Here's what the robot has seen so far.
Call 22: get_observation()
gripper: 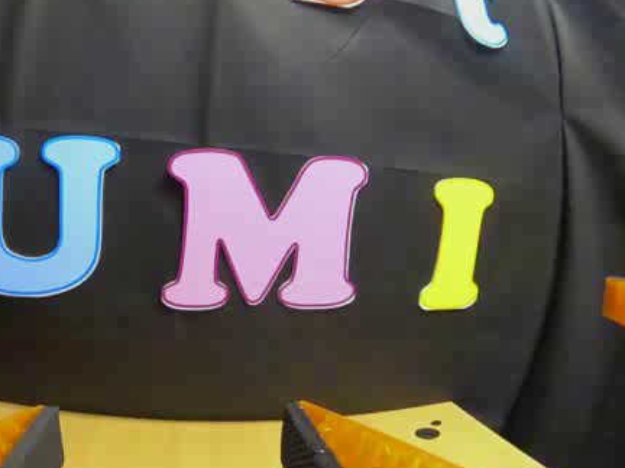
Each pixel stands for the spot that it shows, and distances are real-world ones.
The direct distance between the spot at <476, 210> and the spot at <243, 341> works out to 57.8 cm.
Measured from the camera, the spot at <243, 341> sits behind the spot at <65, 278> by 13.5 cm.
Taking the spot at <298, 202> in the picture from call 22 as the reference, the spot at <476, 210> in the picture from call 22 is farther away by 14.3 cm.
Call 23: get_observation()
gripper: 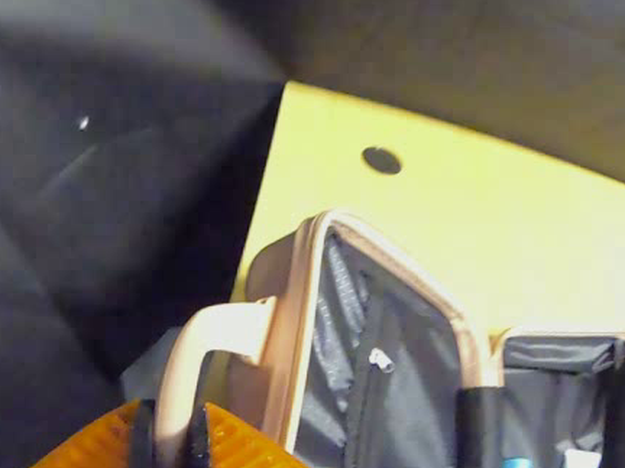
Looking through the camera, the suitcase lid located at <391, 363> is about 25.8 cm away.
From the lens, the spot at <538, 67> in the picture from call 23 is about 49.5 cm away.
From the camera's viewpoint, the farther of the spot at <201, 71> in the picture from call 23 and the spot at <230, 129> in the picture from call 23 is the spot at <230, 129> in the picture from call 23.
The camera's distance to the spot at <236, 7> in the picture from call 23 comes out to 45.6 cm.
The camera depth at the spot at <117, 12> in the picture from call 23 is 43.6 cm.
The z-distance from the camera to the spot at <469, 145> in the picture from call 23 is 58.0 cm.
